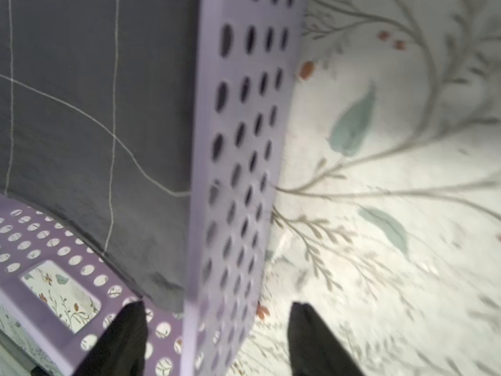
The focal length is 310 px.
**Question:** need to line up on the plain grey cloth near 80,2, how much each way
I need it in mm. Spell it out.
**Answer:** Left sixty-two millimetres; up seventy-eight millimetres

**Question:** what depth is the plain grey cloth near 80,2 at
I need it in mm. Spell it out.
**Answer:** One hundred thirty-four millimetres

